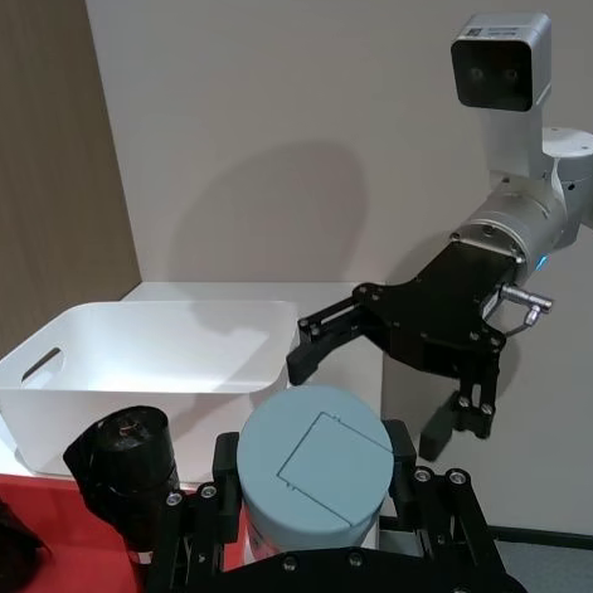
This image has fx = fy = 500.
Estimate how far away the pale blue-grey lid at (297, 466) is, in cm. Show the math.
Actual span ≈ 4.9 cm
Opposite edges: (238, 470), (391, 462)
Span in pixels = √((391 − 238)² + (470 − 462)²) = 153 px
Distance = focal length × actual span ÷ span in pixels = 500 × 4.9 ÷ 153 = 16.0 cm
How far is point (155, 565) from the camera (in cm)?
13.7
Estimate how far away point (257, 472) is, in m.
0.155
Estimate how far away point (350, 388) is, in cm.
62.5
